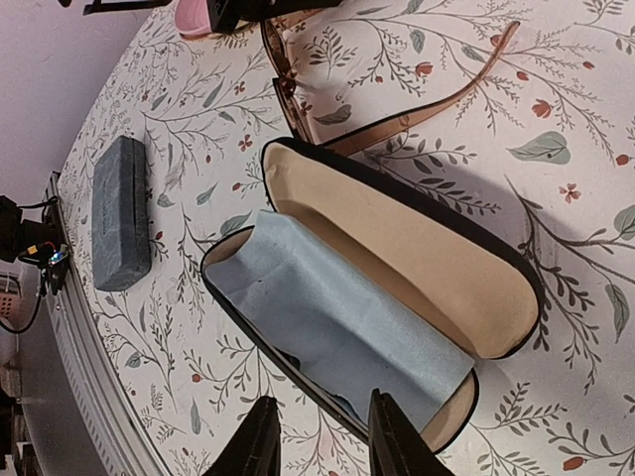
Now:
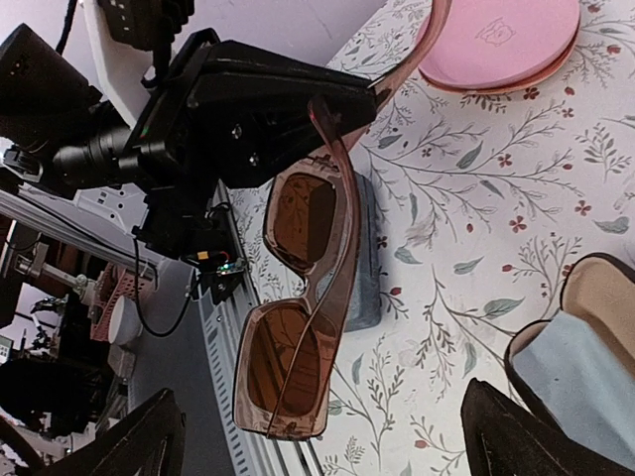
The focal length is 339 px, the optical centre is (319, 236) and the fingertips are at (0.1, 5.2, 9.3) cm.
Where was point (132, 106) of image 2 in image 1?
out of view
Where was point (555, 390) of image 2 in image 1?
[253, 291]
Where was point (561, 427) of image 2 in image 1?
[252, 328]
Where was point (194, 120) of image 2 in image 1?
out of view
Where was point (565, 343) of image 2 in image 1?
[274, 243]
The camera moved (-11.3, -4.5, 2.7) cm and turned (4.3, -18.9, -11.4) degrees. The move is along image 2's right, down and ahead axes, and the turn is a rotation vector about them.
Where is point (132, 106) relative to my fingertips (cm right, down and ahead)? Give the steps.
Same point in image 1: out of view, so can't triangulate
Depth ~ 12.7 cm
Right of the camera ~ -8.3 cm
Down from the camera ~ -5.7 cm
From the fingertips = (right, down, depth) - fingertips = (-8.3, -5.7, 12.7) - (0.1, 5.2, 9.3) = (-8.4, -10.9, 3.4) cm
Would closing now pinch that exact spot? no
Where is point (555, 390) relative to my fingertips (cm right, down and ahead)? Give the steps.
Same point in image 1: (253, 291)
Lens distortion: too large to triangulate
Depth ~ 14.2 cm
Right of the camera ~ 13.0 cm
Down from the camera ~ 8.5 cm
From the fingertips = (right, down, depth) - fingertips = (13.0, 8.5, 14.2) - (0.1, 5.2, 9.3) = (12.9, 3.3, 4.9) cm
Would closing now pinch that exact spot? no
